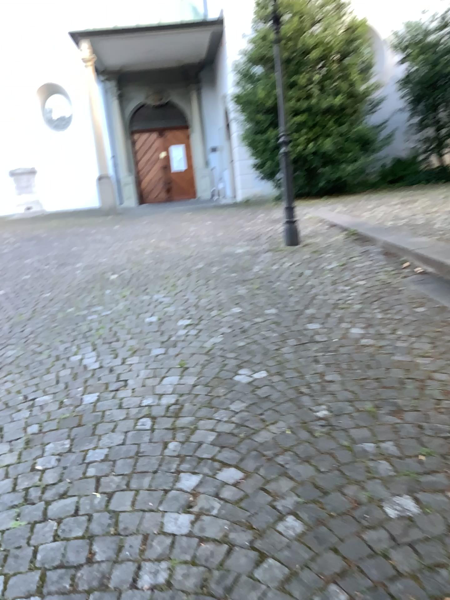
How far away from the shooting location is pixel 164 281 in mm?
4770

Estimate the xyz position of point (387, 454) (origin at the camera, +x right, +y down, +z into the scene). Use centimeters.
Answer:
(65, 64, 198)

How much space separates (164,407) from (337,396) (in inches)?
34.0

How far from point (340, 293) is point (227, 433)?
208 centimetres

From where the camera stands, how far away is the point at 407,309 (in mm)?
3510

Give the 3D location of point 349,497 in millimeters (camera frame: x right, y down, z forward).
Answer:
(447, 727, 1778)

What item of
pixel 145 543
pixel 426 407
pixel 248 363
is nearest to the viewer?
pixel 145 543

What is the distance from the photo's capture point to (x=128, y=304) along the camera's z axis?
13.7 feet

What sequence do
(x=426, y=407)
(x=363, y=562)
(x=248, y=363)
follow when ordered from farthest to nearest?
(x=248, y=363) → (x=426, y=407) → (x=363, y=562)

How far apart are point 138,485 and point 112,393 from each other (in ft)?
2.68

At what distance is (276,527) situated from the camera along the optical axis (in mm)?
1671

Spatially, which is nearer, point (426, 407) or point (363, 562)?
point (363, 562)

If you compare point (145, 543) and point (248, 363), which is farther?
point (248, 363)

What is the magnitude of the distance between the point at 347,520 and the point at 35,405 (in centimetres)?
174

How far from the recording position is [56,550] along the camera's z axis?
1.67 m

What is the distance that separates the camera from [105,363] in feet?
10.1

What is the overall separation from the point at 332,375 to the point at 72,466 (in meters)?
1.39

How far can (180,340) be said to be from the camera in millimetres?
3312

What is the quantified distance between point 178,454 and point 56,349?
5.32ft

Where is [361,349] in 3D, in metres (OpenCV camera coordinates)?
(0.81, 0.33, 2.95)

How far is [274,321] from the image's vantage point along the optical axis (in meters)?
3.51

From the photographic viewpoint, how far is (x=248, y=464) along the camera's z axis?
2008mm
